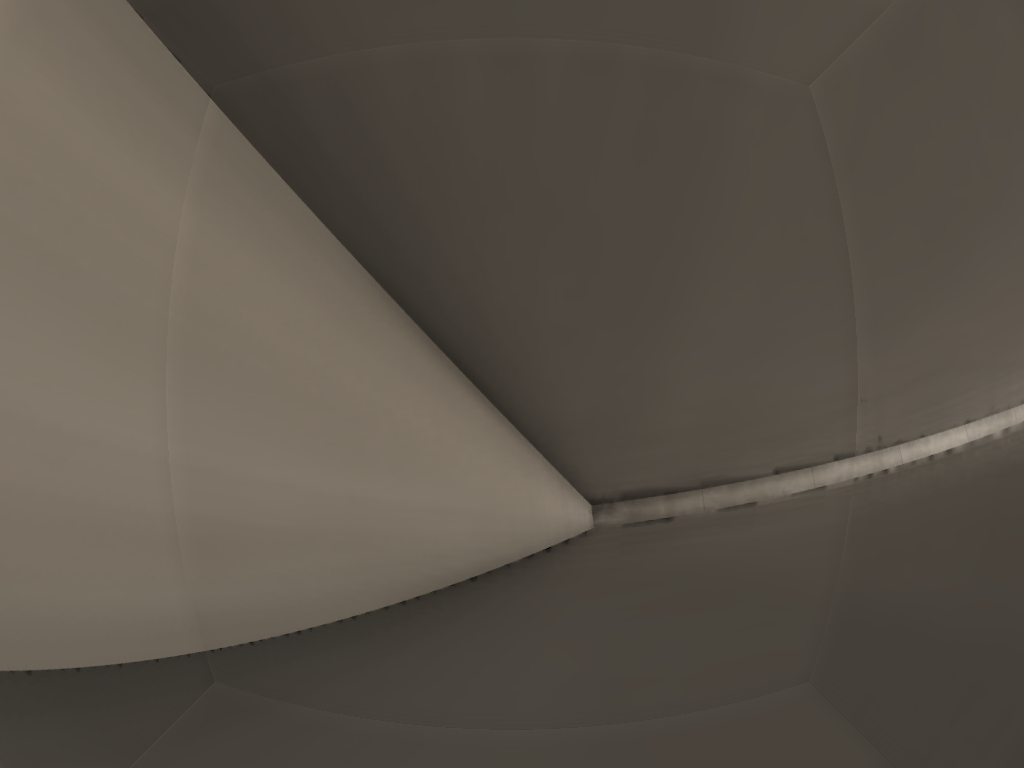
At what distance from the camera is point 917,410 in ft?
1.477

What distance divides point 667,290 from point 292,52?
0.114 meters

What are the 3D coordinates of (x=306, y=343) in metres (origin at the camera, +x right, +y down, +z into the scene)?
(-0.039, -0.008, 0.076)

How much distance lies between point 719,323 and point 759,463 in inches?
29.92

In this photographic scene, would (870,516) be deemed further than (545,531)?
No

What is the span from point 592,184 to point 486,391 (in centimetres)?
13.1

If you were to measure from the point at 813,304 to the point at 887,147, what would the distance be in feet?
0.271

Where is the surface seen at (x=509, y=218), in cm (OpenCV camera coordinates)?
(-0.1, -3.6, 9.1)

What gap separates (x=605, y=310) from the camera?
0.136 meters

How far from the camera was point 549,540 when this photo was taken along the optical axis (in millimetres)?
354

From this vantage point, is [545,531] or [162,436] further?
[545,531]

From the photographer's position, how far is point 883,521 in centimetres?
9.1

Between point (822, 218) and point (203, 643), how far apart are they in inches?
5.97

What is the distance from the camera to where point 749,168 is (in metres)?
0.076

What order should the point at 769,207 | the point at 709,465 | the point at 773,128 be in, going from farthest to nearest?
the point at 709,465, the point at 769,207, the point at 773,128

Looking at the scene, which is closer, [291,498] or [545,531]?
[291,498]

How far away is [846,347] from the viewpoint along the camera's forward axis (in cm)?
18.2

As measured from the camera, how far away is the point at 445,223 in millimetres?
91

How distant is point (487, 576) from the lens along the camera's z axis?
5.84 inches

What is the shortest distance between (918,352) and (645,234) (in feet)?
0.835

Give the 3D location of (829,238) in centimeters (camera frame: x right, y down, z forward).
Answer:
(9.0, -4.1, 9.8)

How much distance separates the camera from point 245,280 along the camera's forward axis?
6.0 cm

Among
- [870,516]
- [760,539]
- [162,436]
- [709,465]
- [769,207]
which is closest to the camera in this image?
[162,436]
